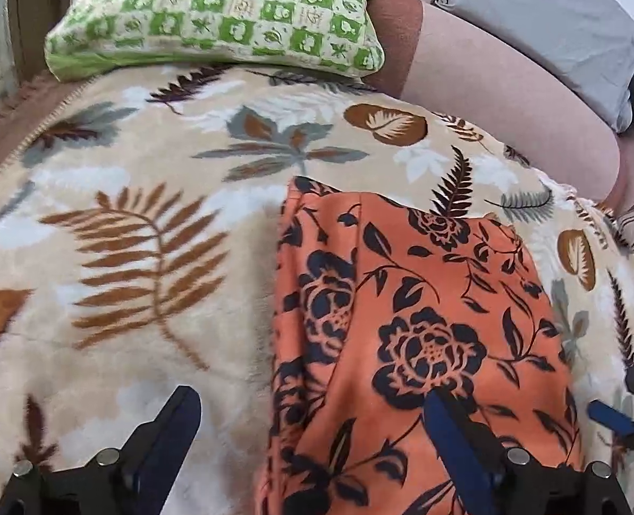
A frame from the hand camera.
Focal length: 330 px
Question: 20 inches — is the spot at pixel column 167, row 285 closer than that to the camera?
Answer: Yep.

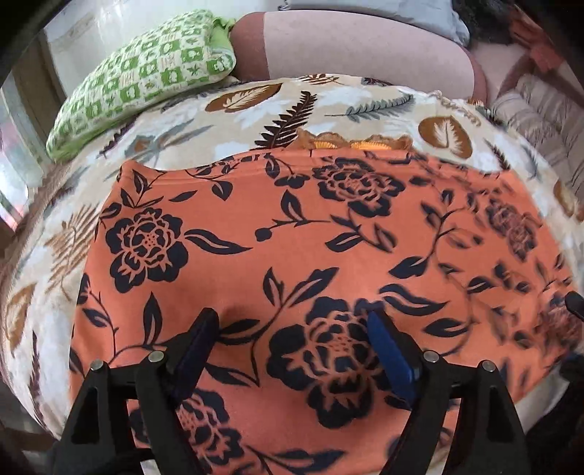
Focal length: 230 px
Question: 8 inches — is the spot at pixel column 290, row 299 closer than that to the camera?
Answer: Yep.

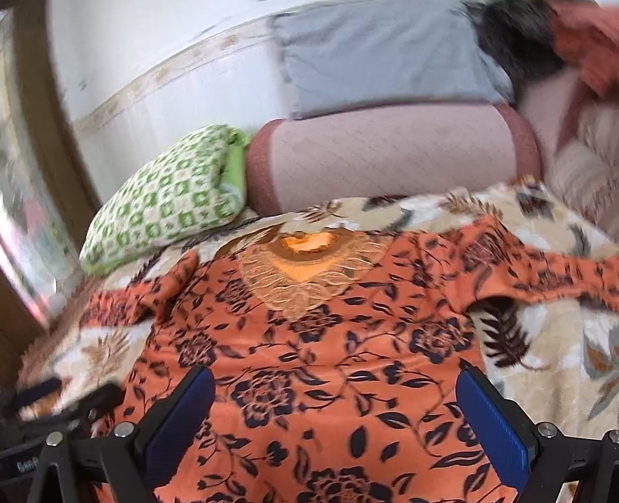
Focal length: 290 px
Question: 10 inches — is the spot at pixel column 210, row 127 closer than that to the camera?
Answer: Nope.

